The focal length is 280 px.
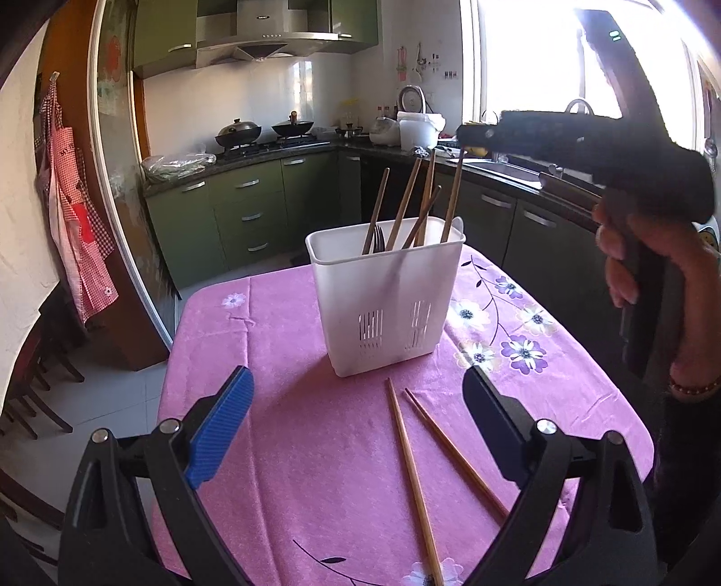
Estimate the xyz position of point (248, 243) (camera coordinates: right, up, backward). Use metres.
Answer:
(-0.724, 0.348, -1.715)

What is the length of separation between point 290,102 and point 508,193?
1864 millimetres

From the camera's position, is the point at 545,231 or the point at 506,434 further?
the point at 545,231

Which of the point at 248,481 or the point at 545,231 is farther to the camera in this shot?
the point at 545,231

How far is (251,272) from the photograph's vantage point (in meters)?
1.837

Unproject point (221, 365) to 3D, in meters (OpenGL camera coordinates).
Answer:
(-0.179, -0.092, -0.328)

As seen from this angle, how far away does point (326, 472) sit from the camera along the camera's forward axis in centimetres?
22.1

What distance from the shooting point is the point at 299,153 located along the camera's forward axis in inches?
61.70

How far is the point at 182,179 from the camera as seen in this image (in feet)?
4.155

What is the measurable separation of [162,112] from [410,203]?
1866mm

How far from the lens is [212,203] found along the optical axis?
4.739 feet

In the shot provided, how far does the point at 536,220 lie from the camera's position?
743 millimetres

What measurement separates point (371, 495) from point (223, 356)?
0.256 m

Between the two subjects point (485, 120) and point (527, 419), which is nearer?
point (527, 419)

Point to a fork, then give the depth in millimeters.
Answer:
(378, 238), 271 millimeters

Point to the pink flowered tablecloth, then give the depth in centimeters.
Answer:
(287,432), 25.6 centimeters

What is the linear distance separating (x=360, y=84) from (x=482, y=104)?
1.101 meters

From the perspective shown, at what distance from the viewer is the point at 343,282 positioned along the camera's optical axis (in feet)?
0.751

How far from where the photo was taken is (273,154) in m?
1.488

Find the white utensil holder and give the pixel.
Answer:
[385, 293]
